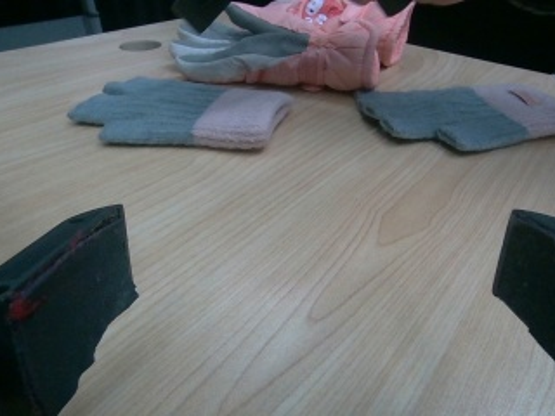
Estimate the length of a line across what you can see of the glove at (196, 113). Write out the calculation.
Physical size ~ 15.9 cm
Edges: (73, 108), (283, 117)
Size in pixels = sqrt((283 - 73)**2 + (117 - 108)**2) = 210 px
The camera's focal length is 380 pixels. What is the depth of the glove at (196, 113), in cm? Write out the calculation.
Distance = focal length * physical size / size in pixels = 380 * 15.9 / 210 = 28.8 cm
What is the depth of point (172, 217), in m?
0.200
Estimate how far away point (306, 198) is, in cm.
21.7
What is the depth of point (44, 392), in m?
0.062
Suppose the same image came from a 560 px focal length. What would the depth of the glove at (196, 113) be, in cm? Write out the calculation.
Distance = focal length * physical size / size in pixels = 560 * 15.9 / 210 = 42.4 cm
